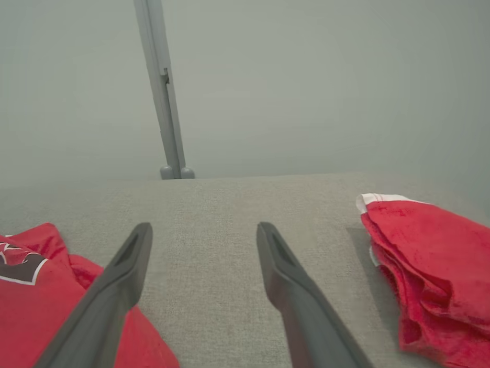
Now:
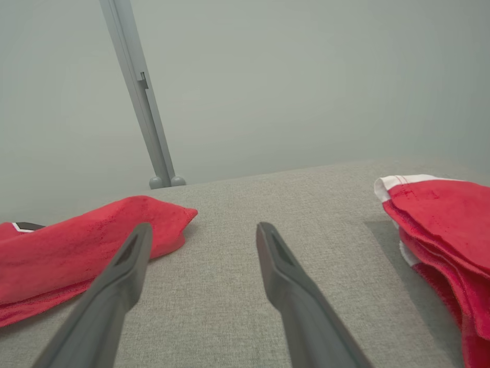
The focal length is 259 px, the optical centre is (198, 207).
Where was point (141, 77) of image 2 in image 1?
[164, 73]
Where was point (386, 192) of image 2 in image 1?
[365, 206]
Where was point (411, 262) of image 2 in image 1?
[376, 263]
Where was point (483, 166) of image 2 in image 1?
[473, 187]
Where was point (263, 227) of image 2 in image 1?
[264, 228]
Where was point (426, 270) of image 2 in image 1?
[385, 270]
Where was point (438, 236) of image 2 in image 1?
[395, 245]
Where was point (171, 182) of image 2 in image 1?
[181, 172]
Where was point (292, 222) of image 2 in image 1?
[287, 222]
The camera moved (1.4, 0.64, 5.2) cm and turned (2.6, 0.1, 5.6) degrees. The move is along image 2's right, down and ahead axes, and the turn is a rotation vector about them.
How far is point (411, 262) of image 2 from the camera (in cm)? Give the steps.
Same point in image 1: (376, 263)
Lens distortion: too large to triangulate
Estimated depth ≈ 19.2 cm
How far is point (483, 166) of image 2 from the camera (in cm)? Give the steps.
Same point in image 1: (473, 187)
Lens distortion: too large to triangulate
Estimated depth ≈ 61.4 cm
